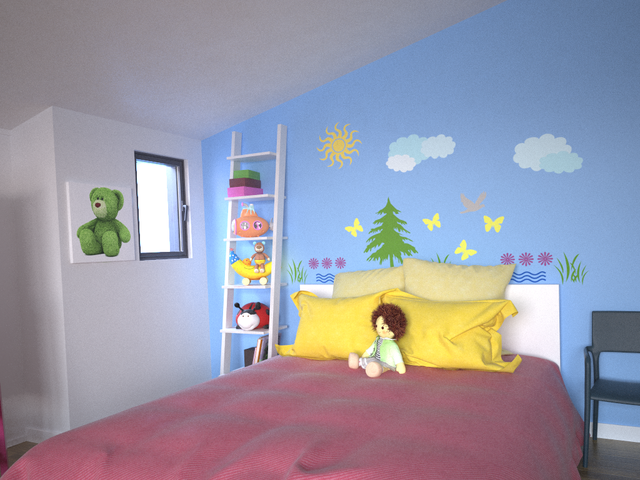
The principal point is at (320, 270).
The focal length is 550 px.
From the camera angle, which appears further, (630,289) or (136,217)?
(136,217)

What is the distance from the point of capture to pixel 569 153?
2.89 m

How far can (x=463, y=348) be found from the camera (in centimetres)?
247

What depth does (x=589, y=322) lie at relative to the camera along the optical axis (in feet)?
9.48

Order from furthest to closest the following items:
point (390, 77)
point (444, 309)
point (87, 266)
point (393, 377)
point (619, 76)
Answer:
1. point (390, 77)
2. point (87, 266)
3. point (619, 76)
4. point (444, 309)
5. point (393, 377)

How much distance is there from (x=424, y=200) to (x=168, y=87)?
1.58 m

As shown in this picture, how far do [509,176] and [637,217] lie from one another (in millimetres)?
657

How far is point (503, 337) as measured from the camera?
3.01 metres

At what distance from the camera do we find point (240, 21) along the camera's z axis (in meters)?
2.56

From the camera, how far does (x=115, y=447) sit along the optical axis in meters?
1.75

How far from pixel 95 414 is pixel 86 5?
83.9 inches

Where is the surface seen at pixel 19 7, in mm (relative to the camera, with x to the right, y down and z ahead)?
(-1134, -994, 2091)

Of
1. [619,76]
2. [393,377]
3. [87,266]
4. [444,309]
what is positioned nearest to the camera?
[393,377]

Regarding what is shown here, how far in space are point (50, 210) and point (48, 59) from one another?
82 centimetres

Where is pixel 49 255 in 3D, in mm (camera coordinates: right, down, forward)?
(-1469, -82, 3001)

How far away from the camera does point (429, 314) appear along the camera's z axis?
2.59 m

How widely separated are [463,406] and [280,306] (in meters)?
1.96

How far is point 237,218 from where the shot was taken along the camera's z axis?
3590 mm

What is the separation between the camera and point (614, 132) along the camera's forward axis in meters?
2.79

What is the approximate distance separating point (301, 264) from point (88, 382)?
1468 millimetres

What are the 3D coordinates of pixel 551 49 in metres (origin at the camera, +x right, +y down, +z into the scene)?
(1.21, -1.16, 2.90)

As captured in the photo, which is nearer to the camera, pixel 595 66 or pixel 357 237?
pixel 595 66

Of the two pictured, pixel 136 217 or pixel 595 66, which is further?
pixel 136 217
